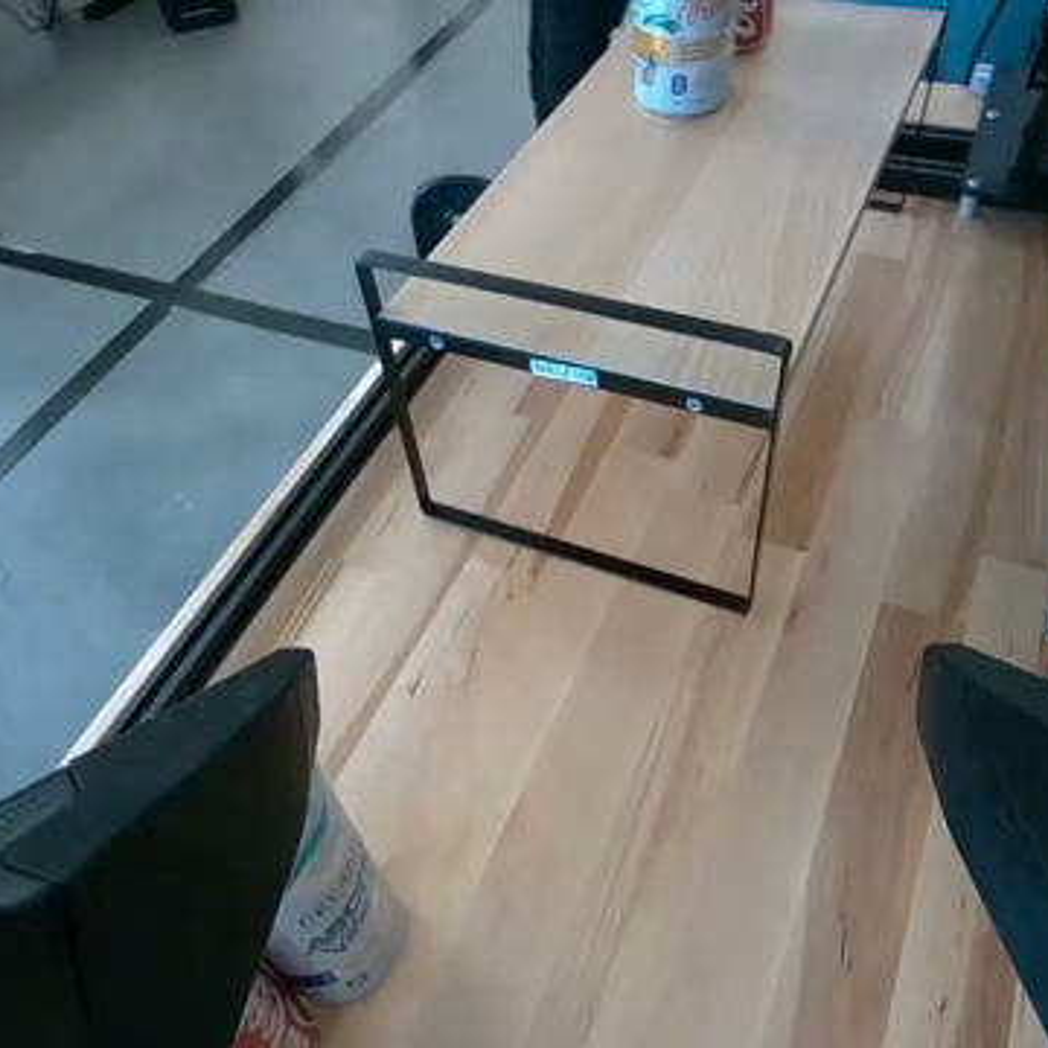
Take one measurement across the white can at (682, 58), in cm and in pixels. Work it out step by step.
Real size ≈ 5.6 cm
Edge pixels: (633, 58), (732, 58)
Size in pixels = 732 - 633 = 99 px
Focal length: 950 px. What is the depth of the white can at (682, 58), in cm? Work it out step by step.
Distance from the camera = focal length × real size / size in pixels = 950 × 5.6 / 99 = 53.7 cm
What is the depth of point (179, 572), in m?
1.685
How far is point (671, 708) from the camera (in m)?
0.470
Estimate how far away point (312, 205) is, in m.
2.462
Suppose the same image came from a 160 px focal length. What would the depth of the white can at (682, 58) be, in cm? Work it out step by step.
Distance from the camera = focal length × real size / size in pixels = 160 × 5.6 / 99 = 9.1 cm
